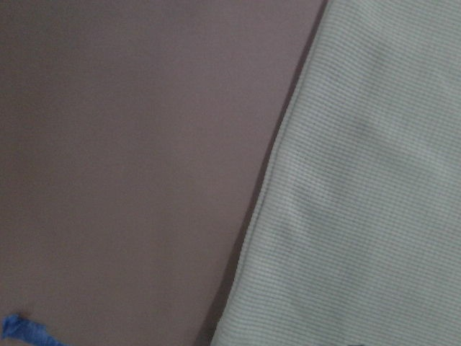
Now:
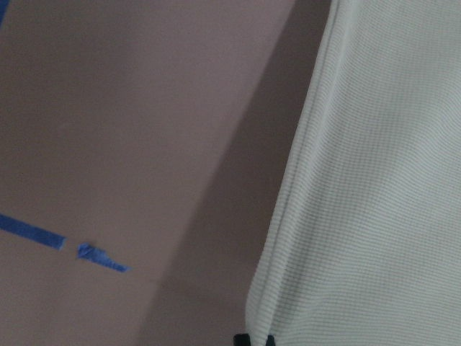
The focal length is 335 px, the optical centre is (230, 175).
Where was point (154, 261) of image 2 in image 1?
[117, 338]
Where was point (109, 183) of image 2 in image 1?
[46, 225]
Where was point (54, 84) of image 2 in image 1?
out of view
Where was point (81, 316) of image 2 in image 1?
out of view
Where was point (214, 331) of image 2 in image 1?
out of view
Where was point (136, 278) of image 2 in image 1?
out of view
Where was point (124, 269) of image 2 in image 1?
out of view
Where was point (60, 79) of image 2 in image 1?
out of view
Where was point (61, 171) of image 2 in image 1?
out of view
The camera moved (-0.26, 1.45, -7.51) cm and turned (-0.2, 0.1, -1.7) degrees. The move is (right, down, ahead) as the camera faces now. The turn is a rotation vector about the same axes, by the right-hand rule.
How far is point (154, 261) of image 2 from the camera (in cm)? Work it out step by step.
Same point in image 1: (117, 338)
Lens distortion: small
With the camera's turn undone = (117, 338) rotated by (0.2, -0.1, 1.7) degrees = (112, 333)
Disparity in y = 333 − 261 = 72 px
Pixels from centre = 333 − 175 = 158 px
Depth = (focal length × move down − pixels from centre × move ahead) / disparity = (335 × 1.45 − 158 × (-7.51)) / 72 = (485.75 − (-1186.58)) / 72 = 1672.33 / 72 = 23.2 cm
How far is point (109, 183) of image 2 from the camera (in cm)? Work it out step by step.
Same point in image 1: (46, 225)
Lens distortion: small
With the camera's turn undone = (46, 225) rotated by (0.2, -0.1, 1.7) degrees = (44, 218)
Disparity in x = 44 − 109 = -65 px
Pixels from centre = 44 − 230 = -186 px
Depth = (focal length × move right − pixels from centre × move ahead) / disparity = (335 × (-0.26) − (-186) × (-7.51)) / (-65) = (-87.1 − 1396.86) / (-65) = -1483.96 / (-65) = 22.8 cm
